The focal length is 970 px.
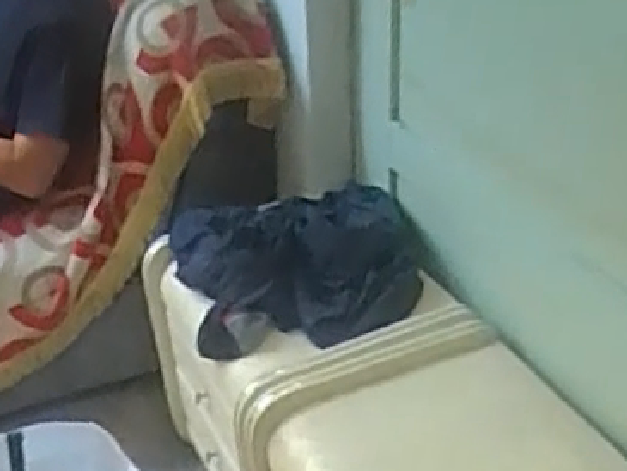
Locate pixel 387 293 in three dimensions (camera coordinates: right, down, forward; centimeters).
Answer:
(11.1, 8.7, 146.0)

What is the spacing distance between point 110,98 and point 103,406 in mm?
649

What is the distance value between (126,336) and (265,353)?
22.71 inches

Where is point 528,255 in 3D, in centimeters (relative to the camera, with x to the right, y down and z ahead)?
(30.8, 2.9, 140.2)

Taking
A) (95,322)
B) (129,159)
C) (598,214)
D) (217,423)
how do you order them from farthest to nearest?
(95,322)
(129,159)
(217,423)
(598,214)

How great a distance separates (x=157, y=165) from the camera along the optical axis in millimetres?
1699

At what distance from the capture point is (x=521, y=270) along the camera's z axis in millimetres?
1405

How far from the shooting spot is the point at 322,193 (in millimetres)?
1759

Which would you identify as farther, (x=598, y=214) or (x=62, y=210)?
(x=62, y=210)

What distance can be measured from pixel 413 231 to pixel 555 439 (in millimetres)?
496

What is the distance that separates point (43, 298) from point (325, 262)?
0.586 meters

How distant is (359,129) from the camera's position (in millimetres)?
1669

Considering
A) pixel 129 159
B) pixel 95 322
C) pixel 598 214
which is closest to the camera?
pixel 598 214

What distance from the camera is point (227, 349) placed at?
4.701 feet

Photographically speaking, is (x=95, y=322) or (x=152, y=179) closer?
(x=152, y=179)

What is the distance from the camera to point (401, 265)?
1.459 metres

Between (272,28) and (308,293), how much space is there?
1.618ft

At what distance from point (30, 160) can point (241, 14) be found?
0.458 metres

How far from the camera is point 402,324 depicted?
1421mm

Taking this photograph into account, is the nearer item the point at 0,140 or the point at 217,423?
the point at 217,423

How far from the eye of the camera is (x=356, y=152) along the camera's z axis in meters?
1.686

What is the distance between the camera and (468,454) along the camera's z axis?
4.075ft

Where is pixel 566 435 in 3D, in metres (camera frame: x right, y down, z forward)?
(0.324, 0.258, 1.247)
